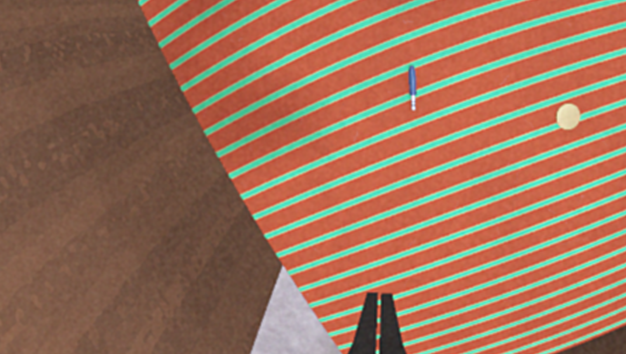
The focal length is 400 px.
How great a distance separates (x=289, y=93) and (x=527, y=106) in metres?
0.219

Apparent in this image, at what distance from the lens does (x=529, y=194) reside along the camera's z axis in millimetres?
357

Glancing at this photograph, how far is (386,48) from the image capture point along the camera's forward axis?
334mm

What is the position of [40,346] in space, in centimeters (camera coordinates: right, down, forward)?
(-35.8, 19.6, 39.7)

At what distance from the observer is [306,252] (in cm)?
42.2

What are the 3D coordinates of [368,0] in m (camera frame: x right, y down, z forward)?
(0.043, -0.153, 0.321)

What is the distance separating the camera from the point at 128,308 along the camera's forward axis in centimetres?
56.7

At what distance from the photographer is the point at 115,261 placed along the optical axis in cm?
58.6

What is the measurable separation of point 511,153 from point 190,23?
0.329 m

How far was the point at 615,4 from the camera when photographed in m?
0.273

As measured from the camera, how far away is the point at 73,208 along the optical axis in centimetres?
54.7

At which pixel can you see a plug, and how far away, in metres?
(411,86), 0.336 metres

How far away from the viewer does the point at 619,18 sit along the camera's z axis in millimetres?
277

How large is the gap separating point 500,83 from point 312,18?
17.6cm

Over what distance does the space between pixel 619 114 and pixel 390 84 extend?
0.233 metres

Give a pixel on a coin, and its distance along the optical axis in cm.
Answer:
(567,115), 32.0 cm
